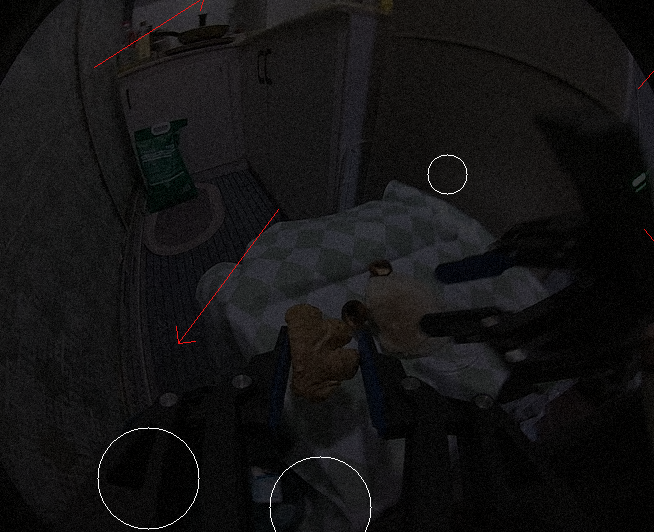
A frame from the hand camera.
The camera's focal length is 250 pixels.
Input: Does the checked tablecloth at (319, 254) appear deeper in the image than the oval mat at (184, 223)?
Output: No
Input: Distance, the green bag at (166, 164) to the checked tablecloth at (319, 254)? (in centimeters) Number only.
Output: 112.2
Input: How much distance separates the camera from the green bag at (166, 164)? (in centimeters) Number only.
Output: 92.0
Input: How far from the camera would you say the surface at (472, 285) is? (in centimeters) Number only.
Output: 21.0
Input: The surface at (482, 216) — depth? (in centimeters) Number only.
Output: 32.3
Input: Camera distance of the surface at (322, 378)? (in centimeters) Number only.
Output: 10.1
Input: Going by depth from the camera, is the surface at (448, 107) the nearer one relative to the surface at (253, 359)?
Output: No
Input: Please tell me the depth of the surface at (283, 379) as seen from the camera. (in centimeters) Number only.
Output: 8.8
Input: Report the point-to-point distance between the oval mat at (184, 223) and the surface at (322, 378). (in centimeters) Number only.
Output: 107.0
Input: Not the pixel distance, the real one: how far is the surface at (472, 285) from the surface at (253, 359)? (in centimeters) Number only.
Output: 20.7
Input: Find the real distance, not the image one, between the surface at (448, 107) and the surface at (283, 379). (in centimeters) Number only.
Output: 39.8
